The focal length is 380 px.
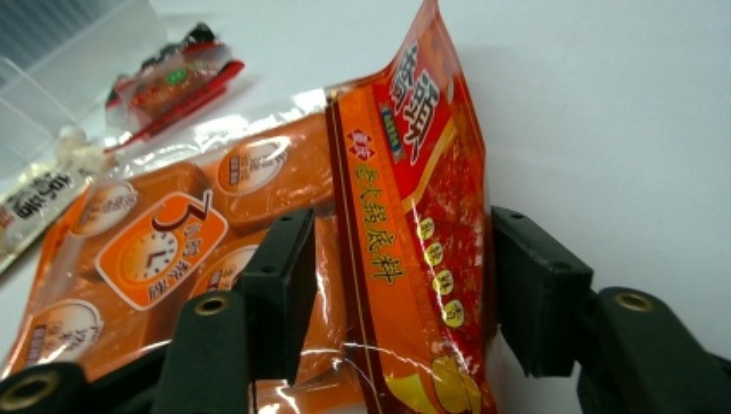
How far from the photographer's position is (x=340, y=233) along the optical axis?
140 mm

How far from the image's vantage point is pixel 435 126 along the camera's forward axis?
13.2 centimetres

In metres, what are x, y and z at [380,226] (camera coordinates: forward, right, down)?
(0.140, 0.006, 0.007)

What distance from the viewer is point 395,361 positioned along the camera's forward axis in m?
0.109

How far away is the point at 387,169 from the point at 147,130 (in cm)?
20.3

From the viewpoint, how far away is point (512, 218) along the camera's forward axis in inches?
3.61

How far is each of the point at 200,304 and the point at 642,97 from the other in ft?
0.603

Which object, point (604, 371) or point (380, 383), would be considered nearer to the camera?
point (604, 371)

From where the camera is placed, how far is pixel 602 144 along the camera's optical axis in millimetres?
150

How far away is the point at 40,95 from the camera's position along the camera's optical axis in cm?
32.1

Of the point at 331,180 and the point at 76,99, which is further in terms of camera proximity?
the point at 76,99

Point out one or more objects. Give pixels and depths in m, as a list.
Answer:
- orange-red crinkly plastic snack bag [414, 214]: 0.142 m

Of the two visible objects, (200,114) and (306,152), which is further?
(200,114)

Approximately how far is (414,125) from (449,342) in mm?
97

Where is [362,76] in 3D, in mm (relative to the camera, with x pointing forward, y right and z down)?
(239, -1, -83)

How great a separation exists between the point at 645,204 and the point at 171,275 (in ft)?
0.590

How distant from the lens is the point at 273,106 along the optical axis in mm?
249

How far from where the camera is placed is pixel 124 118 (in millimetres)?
286
